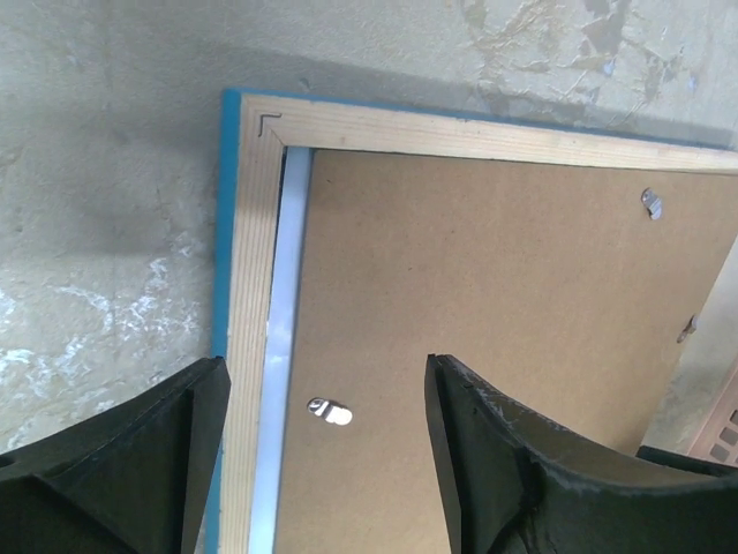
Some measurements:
What's the depth to point <438, 319> (mm)?
Answer:
Maybe 232 millimeters.
Is the pale strip seen at <284, 289> less than 300 millimeters out from the lens? Return a boolean.
Answer:
true
How much distance separates the camera from point <185, 334> (mm)?
Answer:
About 186 millimeters.
For this image, determine the depth of point <20, 233>. [mm]
Answer:
I'd estimate 145 millimeters.
Estimate depth: point <635, 426>. [mm]
Answer:
383 millimeters from the camera.
